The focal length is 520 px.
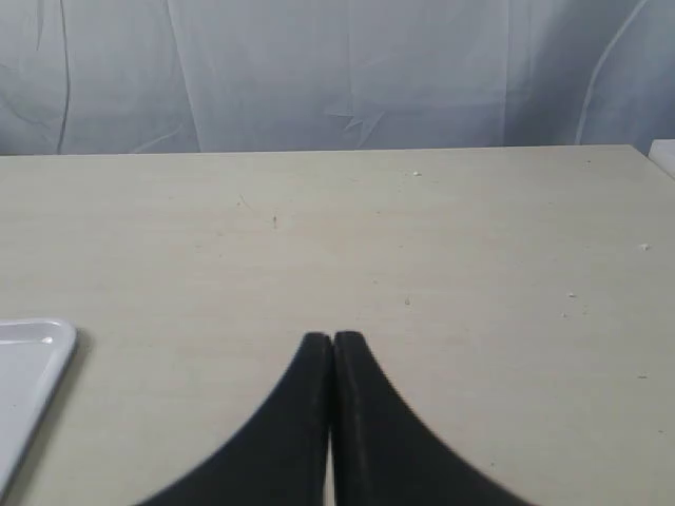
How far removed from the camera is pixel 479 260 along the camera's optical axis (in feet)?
1.537

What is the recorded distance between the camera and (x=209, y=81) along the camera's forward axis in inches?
30.04

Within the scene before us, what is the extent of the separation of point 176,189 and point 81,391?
0.300 metres

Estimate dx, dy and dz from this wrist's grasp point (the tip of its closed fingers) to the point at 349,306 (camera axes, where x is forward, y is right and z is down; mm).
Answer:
(299, 12, 29)

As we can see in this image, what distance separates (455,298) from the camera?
0.423 m

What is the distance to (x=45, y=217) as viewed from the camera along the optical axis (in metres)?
0.558

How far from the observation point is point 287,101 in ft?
2.528

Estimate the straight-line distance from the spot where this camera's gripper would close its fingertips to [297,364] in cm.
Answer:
2.4

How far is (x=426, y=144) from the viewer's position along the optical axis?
2.601 ft

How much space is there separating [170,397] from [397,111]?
1.801 ft

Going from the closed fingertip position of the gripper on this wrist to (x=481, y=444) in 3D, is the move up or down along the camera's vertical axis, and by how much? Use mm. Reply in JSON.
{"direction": "down", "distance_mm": 94}

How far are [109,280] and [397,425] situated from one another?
43.2cm

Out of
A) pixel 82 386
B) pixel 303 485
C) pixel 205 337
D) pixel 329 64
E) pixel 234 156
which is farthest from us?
pixel 329 64

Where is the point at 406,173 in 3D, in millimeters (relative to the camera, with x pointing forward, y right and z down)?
(628, 85, -70)

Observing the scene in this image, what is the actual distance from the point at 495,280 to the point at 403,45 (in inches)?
16.05

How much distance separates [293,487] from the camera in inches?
2.42

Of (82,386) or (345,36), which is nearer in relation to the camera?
(82,386)

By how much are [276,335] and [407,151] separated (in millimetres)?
373

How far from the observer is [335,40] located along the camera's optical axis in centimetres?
72.0

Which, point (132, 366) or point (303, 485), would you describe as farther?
point (132, 366)

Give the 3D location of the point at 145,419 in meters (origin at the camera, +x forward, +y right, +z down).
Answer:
(0.332, -0.121, 0.119)

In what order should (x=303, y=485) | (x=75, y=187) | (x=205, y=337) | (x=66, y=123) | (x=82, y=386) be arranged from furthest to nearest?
1. (x=66, y=123)
2. (x=75, y=187)
3. (x=205, y=337)
4. (x=82, y=386)
5. (x=303, y=485)

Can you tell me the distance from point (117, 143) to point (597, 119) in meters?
0.730

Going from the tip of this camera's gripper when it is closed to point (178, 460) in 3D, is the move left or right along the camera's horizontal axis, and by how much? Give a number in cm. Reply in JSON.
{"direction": "left", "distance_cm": 9.1}

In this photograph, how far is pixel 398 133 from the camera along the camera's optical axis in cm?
78.7

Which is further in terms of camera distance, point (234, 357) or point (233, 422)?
point (234, 357)

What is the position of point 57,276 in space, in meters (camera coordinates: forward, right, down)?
(0.465, -0.247, 0.040)
